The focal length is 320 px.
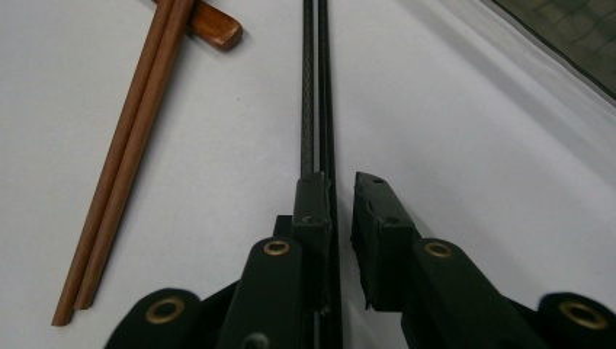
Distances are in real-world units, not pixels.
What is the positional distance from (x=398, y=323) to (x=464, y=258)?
0.050 m

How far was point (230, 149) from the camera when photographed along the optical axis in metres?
0.125

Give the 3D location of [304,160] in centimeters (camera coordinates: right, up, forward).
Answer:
(-0.1, 0.5, 11.4)

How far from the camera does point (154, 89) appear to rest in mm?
126

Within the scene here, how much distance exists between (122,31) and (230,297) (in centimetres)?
14.3

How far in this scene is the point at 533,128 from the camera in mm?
126

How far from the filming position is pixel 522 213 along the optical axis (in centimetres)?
11.4

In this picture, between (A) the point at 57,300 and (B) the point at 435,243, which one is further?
(A) the point at 57,300

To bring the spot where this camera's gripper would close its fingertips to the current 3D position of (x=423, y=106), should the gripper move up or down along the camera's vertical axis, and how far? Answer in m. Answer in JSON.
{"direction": "up", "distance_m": 0.034}

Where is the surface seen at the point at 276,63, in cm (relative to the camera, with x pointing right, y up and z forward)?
(-1.4, 4.9, 13.8)

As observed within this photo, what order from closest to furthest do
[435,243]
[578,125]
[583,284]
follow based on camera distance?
1. [435,243]
2. [583,284]
3. [578,125]

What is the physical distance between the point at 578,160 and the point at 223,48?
0.496 feet

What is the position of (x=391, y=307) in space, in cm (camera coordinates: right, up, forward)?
(1.9, -3.0, 7.1)

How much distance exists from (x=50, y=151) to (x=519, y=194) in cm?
18.4

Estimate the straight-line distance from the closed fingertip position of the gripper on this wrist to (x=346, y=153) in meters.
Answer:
0.016

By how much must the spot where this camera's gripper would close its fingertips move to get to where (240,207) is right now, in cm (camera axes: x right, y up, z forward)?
(-3.4, -0.6, 0.5)

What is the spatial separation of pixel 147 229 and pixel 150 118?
43 mm

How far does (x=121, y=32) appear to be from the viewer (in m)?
0.146

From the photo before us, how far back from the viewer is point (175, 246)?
0.371 feet

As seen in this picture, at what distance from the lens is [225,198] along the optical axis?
11.8cm

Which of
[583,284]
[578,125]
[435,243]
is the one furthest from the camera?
[578,125]

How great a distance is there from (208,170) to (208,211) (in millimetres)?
16

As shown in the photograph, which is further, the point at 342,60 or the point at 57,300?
the point at 342,60

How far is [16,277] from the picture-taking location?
0.111m

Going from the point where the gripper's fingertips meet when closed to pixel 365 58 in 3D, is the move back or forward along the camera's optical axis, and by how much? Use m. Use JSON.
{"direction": "forward", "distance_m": 0.025}

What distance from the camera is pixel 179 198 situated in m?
0.119

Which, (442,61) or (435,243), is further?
(442,61)
